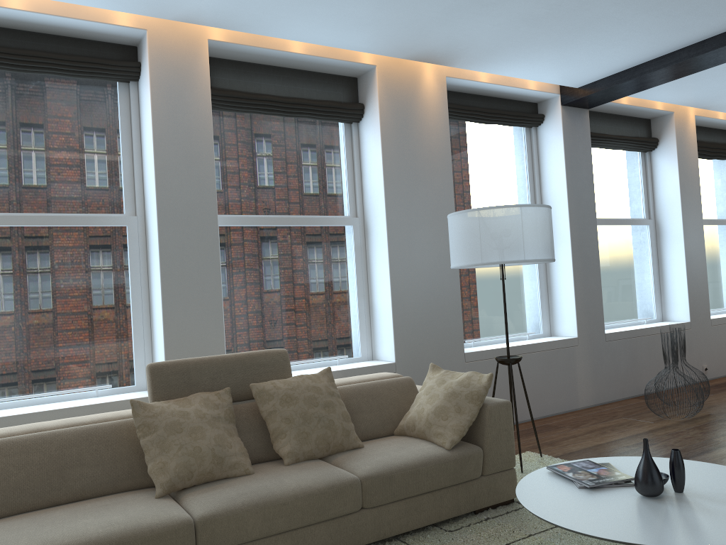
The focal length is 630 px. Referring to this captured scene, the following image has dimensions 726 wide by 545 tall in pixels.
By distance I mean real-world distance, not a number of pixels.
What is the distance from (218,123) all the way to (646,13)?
308 centimetres

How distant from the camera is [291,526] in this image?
2769 millimetres

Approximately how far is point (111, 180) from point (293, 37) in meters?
1.56

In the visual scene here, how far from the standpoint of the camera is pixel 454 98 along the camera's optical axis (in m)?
5.70

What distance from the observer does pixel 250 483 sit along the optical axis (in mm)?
2898

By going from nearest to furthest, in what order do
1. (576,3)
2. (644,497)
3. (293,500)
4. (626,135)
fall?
(644,497) → (293,500) → (576,3) → (626,135)

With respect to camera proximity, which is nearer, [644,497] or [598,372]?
[644,497]

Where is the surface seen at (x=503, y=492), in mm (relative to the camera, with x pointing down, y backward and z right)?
(1196, -3427, 763)

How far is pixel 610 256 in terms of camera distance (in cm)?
679

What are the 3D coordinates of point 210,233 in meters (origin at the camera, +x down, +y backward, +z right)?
(-0.26, -4.16, -1.01)

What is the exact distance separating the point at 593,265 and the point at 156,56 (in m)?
4.34

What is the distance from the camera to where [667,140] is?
23.1ft

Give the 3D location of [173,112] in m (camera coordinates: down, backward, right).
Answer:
(-1.04, -4.08, -1.23)

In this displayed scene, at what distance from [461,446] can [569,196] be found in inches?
135

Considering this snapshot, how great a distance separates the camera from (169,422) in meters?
2.99

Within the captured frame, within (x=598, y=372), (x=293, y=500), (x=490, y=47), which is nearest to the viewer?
(x=293, y=500)

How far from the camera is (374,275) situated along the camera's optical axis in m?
5.08

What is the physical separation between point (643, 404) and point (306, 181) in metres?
3.80

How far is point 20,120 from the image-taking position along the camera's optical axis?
156 inches

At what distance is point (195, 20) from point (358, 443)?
2751mm

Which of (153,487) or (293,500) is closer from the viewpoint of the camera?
(293,500)

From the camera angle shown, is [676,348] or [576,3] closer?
[576,3]

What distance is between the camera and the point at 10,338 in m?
3.83
